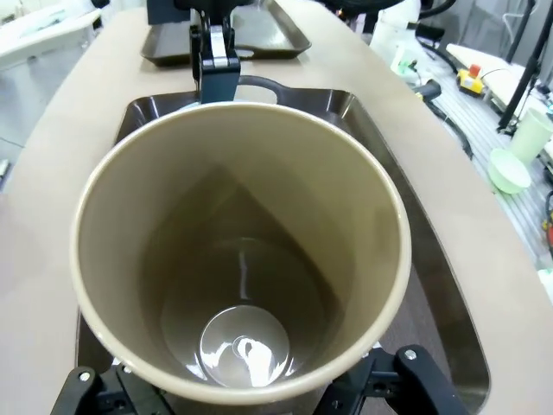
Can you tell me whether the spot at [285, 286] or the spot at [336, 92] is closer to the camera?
The spot at [285, 286] is the nearer one.
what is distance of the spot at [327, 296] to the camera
147 mm or so.
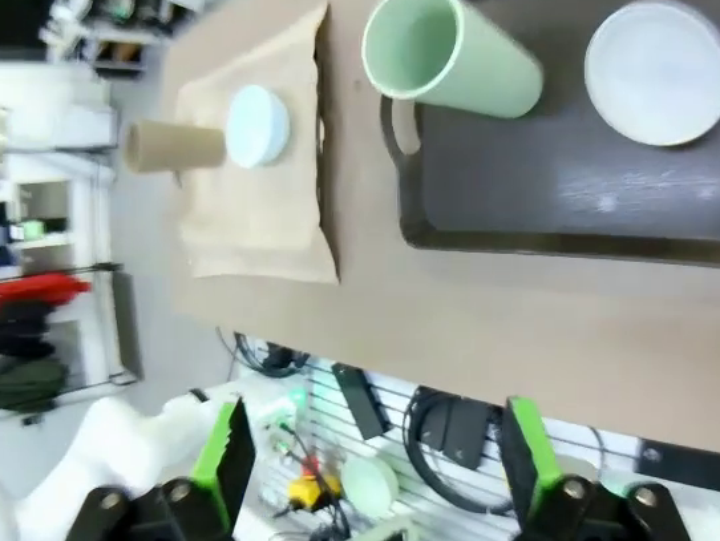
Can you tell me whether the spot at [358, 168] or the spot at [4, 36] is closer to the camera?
The spot at [358, 168] is the nearer one.
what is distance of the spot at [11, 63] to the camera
3073 mm or so.
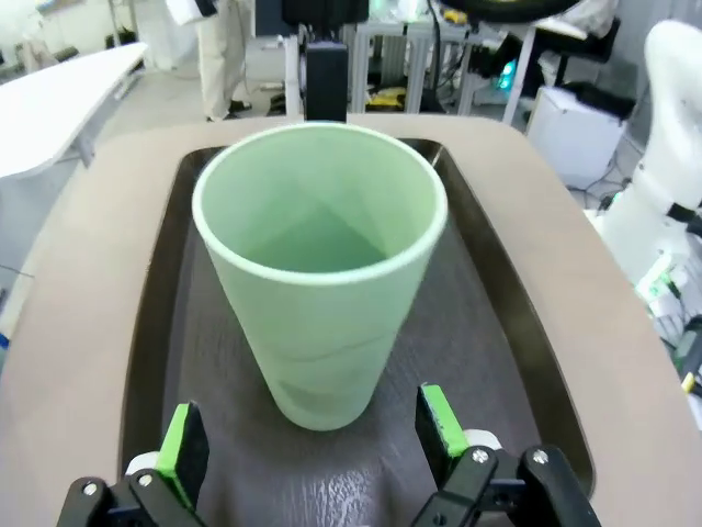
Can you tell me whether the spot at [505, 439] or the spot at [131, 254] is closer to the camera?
The spot at [505, 439] is the nearer one.
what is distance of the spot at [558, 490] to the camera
71 mm or so.
